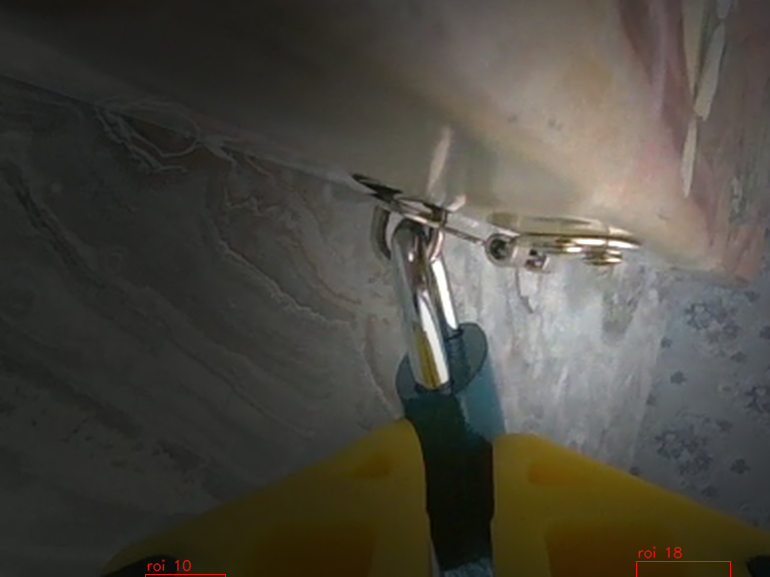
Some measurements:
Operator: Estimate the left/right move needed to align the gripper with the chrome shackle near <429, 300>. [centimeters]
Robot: left 0.4cm
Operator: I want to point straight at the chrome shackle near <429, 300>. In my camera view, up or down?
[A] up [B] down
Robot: [A] up
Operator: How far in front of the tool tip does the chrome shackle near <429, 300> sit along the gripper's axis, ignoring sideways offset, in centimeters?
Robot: 0.7cm
